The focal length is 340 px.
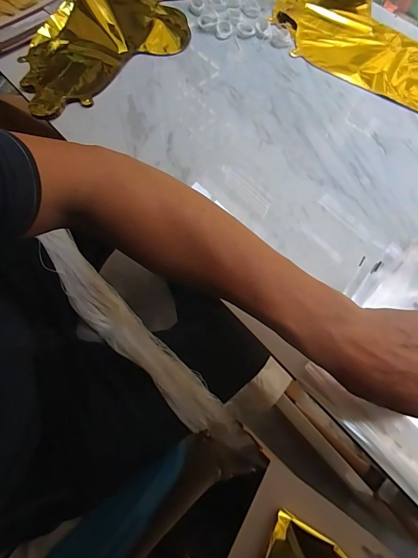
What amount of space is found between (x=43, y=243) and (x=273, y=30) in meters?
0.511

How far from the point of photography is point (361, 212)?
0.405 metres

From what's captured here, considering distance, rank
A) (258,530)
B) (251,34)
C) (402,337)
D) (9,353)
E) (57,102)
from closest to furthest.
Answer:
(402,337), (258,530), (9,353), (57,102), (251,34)

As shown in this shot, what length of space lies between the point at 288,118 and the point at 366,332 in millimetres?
320

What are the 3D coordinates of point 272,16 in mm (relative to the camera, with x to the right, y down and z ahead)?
(110, -455, 505)

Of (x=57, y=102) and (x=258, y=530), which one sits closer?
(x=258, y=530)

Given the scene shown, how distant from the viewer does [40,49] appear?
1.500 ft

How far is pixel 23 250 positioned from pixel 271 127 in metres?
0.421

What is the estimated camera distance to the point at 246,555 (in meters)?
0.319

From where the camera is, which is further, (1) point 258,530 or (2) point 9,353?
(2) point 9,353

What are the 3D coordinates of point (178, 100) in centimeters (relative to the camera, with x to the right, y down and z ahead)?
(-4.4, -26.0, 44.5)

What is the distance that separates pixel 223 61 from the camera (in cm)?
47.0

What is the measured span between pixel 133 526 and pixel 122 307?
31.9cm

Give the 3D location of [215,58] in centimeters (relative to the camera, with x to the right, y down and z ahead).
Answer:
(1.0, -34.5, 47.0)

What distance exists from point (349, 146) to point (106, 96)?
0.345 m

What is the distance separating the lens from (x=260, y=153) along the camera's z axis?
0.426 metres

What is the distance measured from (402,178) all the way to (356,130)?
3.58 inches

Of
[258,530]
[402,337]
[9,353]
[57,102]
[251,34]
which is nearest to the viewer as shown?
[402,337]

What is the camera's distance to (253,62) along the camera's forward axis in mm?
476

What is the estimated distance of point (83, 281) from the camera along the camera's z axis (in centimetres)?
58.6

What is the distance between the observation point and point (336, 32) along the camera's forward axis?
502mm

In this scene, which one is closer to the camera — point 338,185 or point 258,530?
point 258,530

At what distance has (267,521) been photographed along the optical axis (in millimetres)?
318
